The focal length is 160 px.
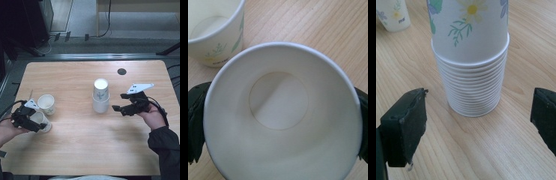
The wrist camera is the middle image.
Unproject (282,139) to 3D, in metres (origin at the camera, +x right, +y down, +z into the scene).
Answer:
(0.003, 0.033, 0.112)

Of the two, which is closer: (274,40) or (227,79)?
(227,79)

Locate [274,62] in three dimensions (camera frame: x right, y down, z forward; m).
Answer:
(-0.002, -0.016, 0.098)

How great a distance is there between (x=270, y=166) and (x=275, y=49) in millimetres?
61

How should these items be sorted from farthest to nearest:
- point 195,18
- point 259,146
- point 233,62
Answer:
point 195,18 > point 259,146 > point 233,62

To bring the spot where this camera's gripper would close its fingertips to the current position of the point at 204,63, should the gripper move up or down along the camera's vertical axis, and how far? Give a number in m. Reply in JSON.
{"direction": "up", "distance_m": 0.030}

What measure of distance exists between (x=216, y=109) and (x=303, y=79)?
63 mm

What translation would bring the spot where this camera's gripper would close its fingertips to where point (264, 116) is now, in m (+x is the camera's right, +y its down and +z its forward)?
(-0.005, 0.015, 0.021)

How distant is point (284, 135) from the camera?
4.64 inches

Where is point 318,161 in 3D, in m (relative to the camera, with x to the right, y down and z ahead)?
(0.020, 0.036, 0.085)

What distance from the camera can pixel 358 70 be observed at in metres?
0.170

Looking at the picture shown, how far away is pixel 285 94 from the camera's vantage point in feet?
0.433

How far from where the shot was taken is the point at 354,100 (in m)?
0.079

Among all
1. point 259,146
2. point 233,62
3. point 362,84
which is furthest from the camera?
point 362,84

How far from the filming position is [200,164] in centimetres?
13.7

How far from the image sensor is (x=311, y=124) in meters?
0.108

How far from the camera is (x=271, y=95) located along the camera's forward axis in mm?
133

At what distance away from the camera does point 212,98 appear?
2.90 inches

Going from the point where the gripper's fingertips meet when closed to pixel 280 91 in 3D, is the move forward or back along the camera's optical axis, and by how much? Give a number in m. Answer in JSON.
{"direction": "forward", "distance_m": 0.019}

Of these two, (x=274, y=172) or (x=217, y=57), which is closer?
(x=274, y=172)

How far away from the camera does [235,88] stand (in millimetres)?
93

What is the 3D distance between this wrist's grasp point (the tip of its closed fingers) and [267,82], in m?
0.023

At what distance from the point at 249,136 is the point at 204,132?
1.40 inches

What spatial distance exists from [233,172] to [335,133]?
0.054 m

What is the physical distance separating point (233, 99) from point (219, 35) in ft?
0.122

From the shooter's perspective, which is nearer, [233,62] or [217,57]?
[233,62]

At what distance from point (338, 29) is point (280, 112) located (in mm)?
107
